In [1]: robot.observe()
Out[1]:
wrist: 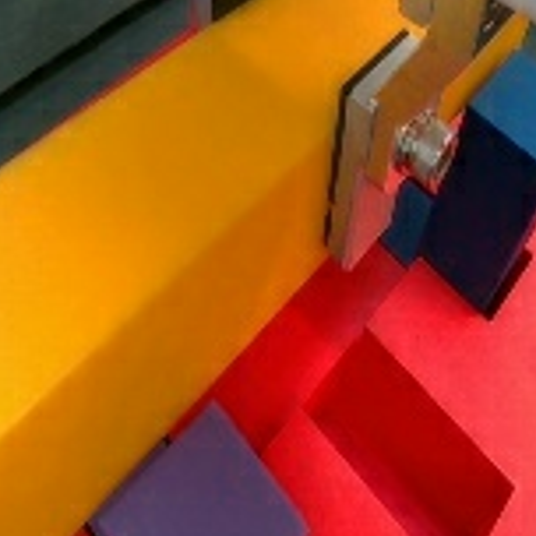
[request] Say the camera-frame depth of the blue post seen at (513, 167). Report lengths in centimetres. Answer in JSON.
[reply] {"result_cm": 16.7}
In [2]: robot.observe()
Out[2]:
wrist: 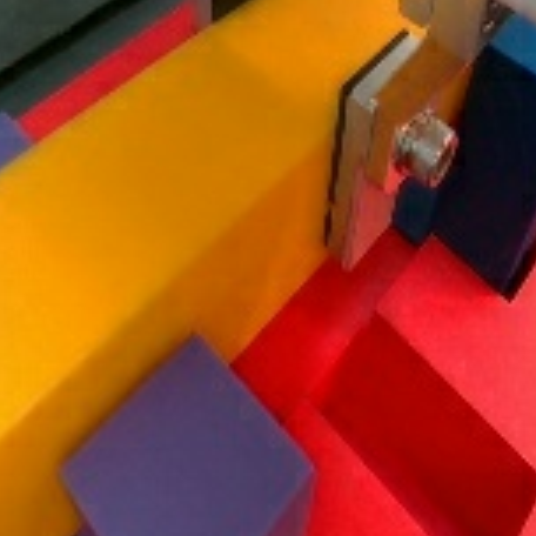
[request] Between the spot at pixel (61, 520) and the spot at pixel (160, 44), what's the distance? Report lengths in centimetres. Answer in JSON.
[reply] {"result_cm": 17.1}
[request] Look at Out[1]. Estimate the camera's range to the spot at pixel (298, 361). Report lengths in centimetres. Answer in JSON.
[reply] {"result_cm": 20.0}
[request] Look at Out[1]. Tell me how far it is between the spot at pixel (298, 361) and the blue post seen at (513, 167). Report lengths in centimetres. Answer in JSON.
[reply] {"result_cm": 8.6}
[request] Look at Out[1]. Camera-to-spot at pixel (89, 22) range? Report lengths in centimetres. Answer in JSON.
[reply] {"result_cm": 32.7}
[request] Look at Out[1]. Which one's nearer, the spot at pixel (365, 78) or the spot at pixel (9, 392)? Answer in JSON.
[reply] {"result": "spot at pixel (9, 392)"}
